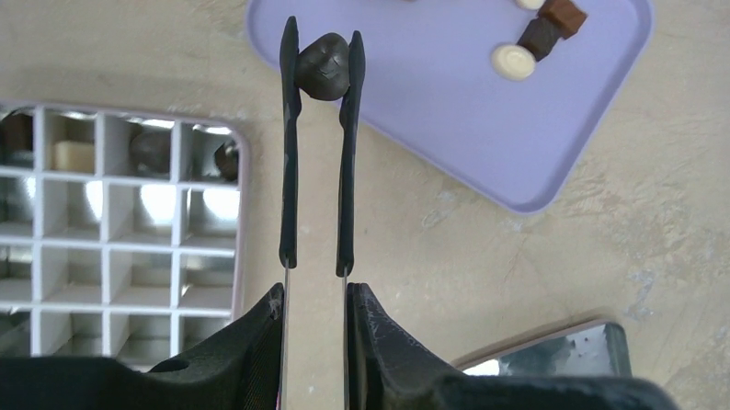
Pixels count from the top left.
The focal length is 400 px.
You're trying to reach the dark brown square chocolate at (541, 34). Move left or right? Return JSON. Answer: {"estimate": "right"}
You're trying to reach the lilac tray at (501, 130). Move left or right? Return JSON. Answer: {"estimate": "right"}
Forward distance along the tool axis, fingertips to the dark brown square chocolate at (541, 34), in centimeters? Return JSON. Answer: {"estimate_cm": 25.6}
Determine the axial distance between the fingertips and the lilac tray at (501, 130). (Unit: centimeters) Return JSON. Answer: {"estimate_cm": 21.6}
